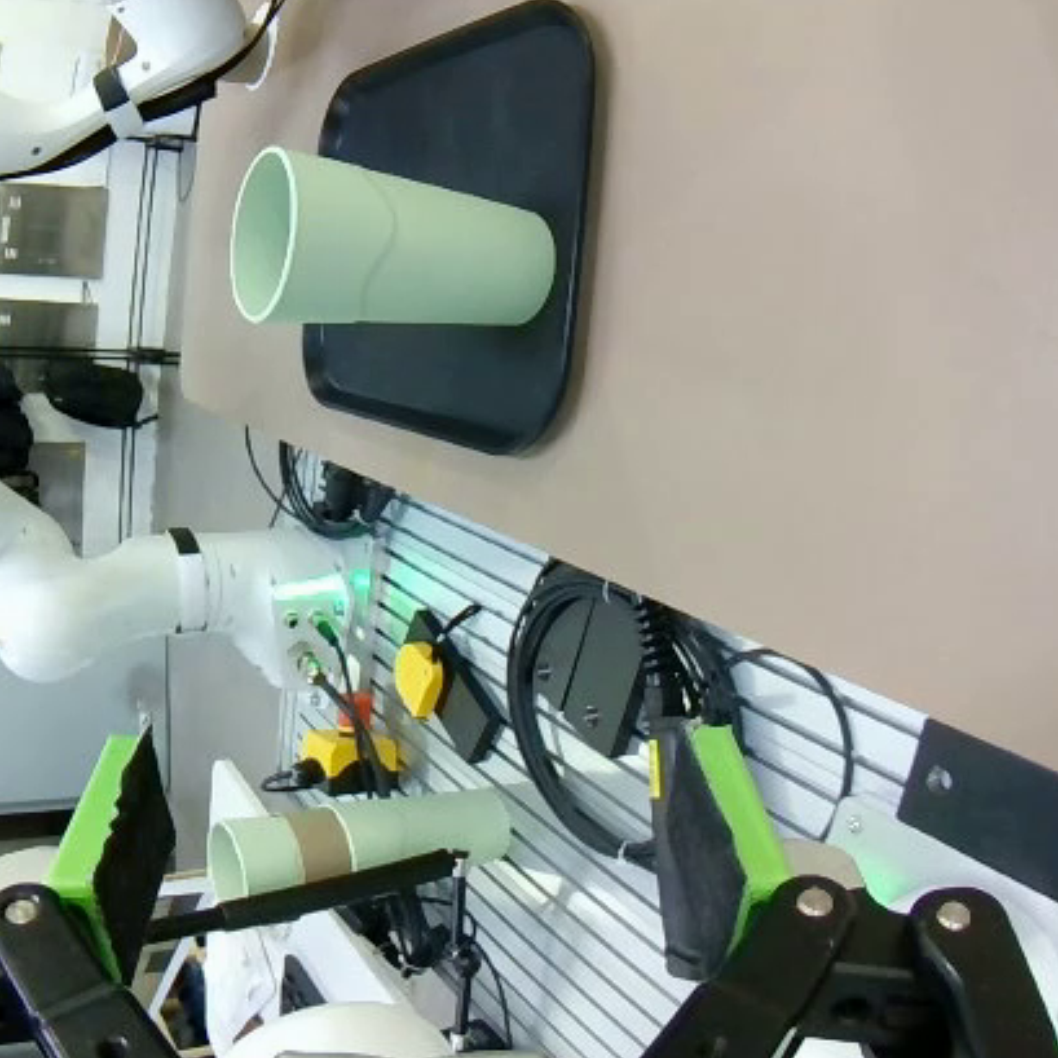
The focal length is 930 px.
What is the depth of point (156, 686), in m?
4.398
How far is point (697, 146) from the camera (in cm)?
40.0
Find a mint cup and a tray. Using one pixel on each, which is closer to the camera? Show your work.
Mint cup: pixel (397, 270), depth ≈ 44.7 cm
Tray: pixel (526, 125), depth ≈ 51.3 cm
Depths: 44.7 < 51.3
Answer: mint cup
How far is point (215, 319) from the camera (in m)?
1.006
